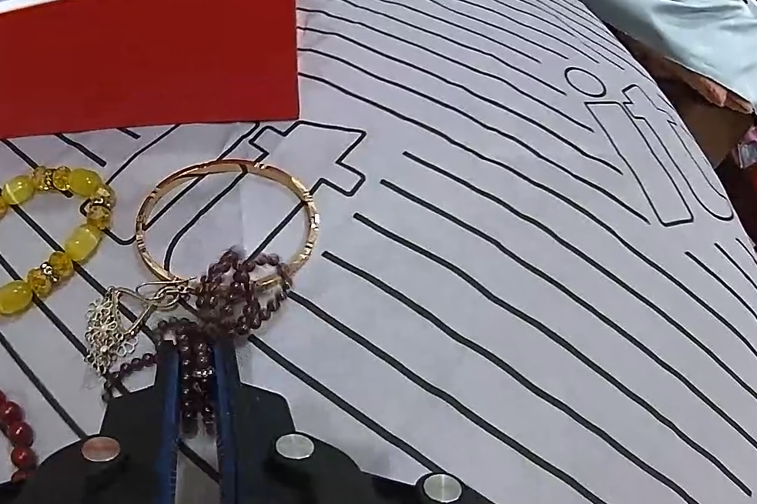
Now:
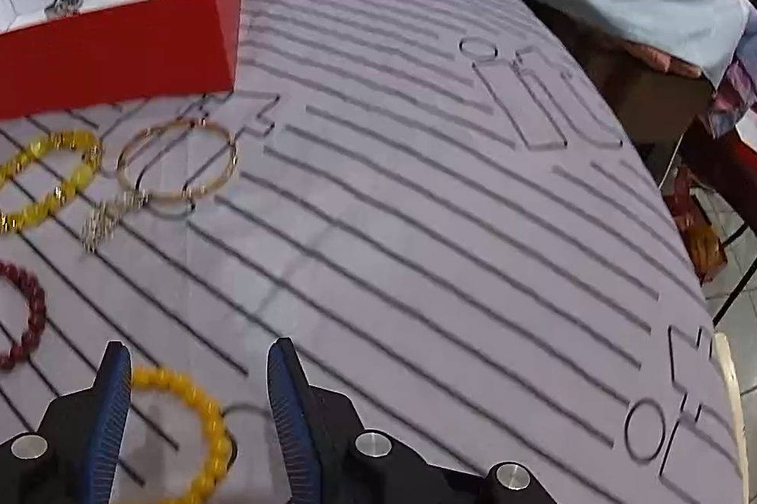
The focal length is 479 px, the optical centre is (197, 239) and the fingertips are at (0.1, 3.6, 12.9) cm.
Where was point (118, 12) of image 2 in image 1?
out of view
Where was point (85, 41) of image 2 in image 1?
[87, 34]
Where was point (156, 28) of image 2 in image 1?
[188, 18]
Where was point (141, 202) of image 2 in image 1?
[175, 294]
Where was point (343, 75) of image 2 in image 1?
[441, 106]
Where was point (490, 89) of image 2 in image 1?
[611, 139]
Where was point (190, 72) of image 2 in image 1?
[239, 85]
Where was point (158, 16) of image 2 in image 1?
[190, 1]
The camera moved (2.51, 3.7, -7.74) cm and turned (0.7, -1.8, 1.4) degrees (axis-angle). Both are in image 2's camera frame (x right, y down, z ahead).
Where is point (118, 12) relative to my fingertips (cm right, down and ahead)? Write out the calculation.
Same point in image 1: out of view, so can't triangulate
Depth by eye ≈ 22.4 cm
Right of the camera ≈ -4.1 cm
Down from the camera ≈ -11.7 cm
From the fingertips = (right, down, depth) - fingertips = (-4.1, -11.7, 22.4) - (0.1, 3.6, 12.9) = (-4.2, -15.3, 9.5) cm
Between the fingers? no
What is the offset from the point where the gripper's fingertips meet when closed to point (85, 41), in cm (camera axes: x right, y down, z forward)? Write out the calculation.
Same point in image 1: (87, 34)
Lens distortion: too large to triangulate
Depth by eye ≈ 24.0 cm
Right of the camera ≈ -6.1 cm
Down from the camera ≈ -10.8 cm
From the fingertips = (right, down, depth) - fingertips = (-6.1, -10.8, 24.0) - (0.1, 3.6, 12.9) = (-6.2, -14.4, 11.1) cm
Between the fingers? no
